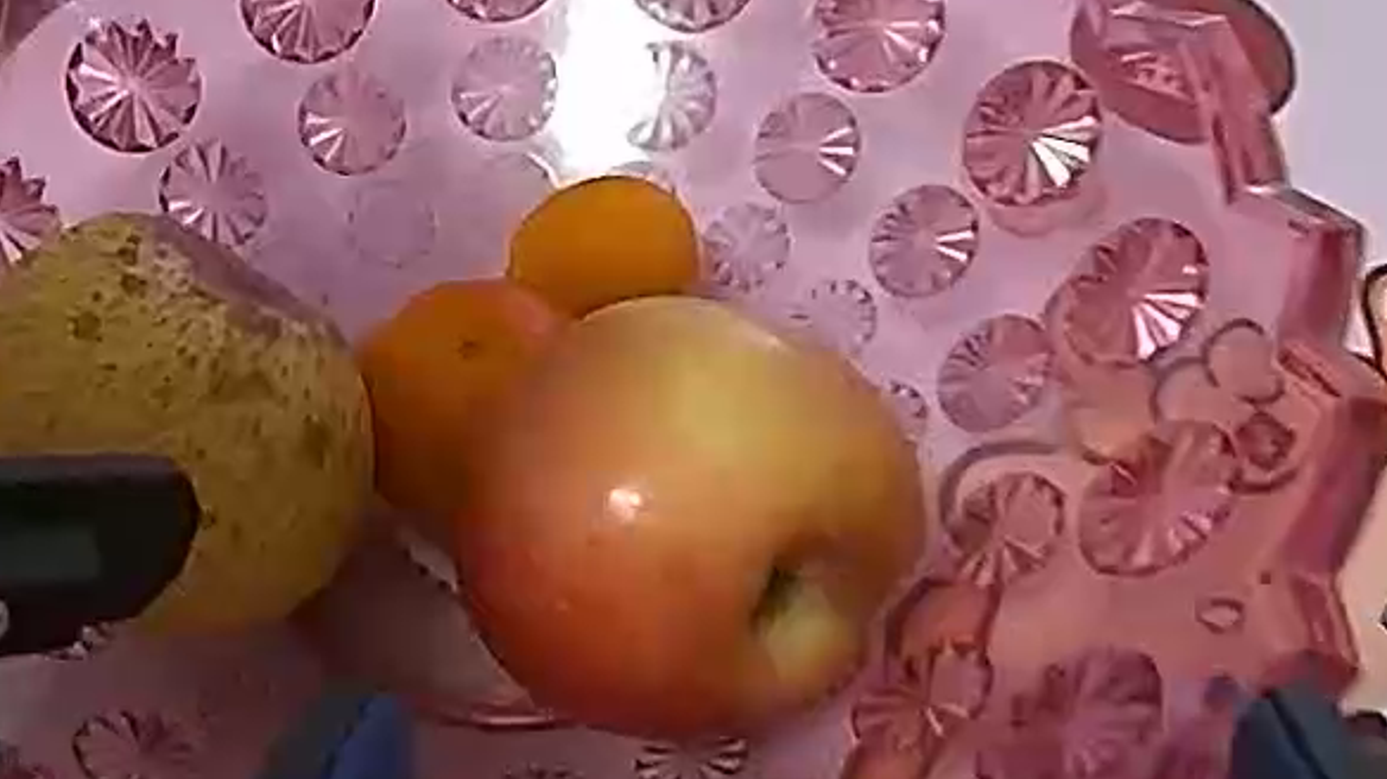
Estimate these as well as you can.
Judging by the photo, is the red apple more to the left or more to the right than the plate at <953, 157>?
Answer: left
Which direction in the image, down or up, should the plate at <953, 157> be moved toward the red apple?
Answer: down
Would the red apple turn out narrow enough for fingers spreading to 200 mm?
Answer: Yes.
With respect to the plate at <953, 157>, where is the red apple in depth from the camera: farther or closer?
Answer: closer
